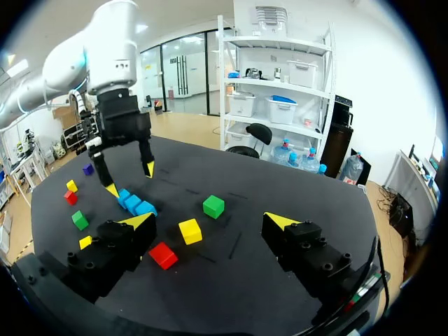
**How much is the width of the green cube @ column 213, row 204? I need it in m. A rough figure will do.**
I'd estimate 0.04 m.

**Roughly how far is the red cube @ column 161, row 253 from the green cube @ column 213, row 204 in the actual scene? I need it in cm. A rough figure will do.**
Straight line: 13 cm.

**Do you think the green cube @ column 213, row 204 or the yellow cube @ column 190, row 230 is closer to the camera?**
The yellow cube sits closer.

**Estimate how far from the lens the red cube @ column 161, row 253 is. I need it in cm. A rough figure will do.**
The red cube @ column 161, row 253 sits about 18 cm away.

